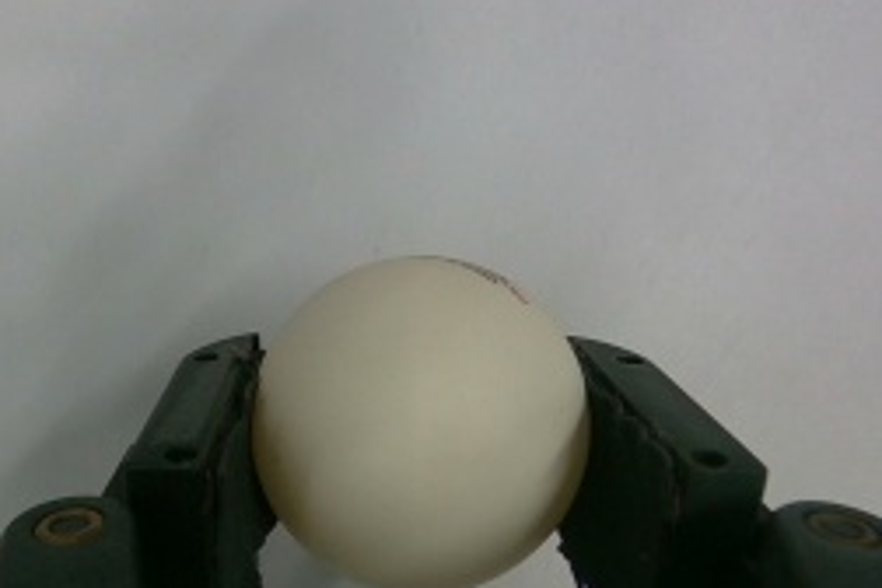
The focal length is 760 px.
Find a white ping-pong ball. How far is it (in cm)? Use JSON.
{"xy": [418, 418], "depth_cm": 6.9}
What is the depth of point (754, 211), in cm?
14.8
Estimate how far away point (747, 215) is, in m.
0.148
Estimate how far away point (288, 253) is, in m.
0.146
